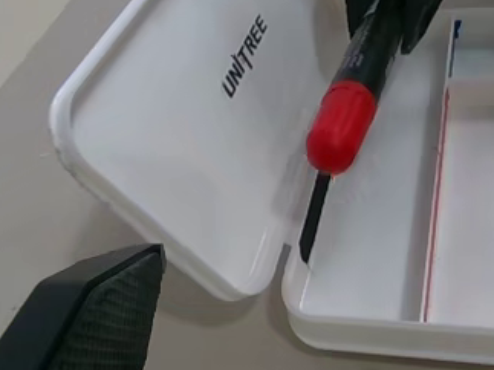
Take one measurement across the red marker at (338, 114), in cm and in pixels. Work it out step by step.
Real span: about 1.8 cm
Endpoints: (321, 107), (368, 128)
Span in the image = sqrt((368 - 321)^2 + (128 - 107)^2) = 51 px
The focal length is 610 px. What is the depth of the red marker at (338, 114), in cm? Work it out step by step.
Depth = focal length * real span / span in the image = 610 * 1.8 / 51 = 21.5 cm
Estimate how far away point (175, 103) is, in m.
0.22
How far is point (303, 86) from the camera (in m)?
0.29
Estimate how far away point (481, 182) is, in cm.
25.3
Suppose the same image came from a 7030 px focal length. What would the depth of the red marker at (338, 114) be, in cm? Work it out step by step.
Depth = focal length * real span / span in the image = 7030 * 1.8 / 51 = 248.1 cm
